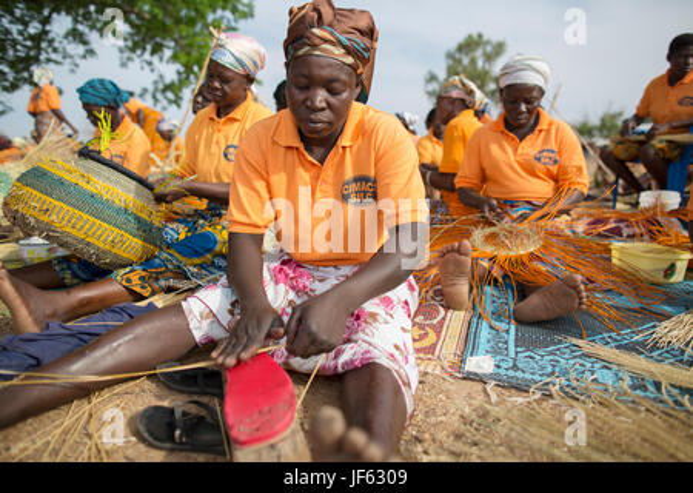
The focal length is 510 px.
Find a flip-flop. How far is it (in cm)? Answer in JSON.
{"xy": [182, 429], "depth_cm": 116.7}
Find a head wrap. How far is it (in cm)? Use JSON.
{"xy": [239, 53], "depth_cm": 203.6}
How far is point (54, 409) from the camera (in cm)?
125.3
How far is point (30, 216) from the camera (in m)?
1.695
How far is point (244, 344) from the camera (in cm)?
123.0
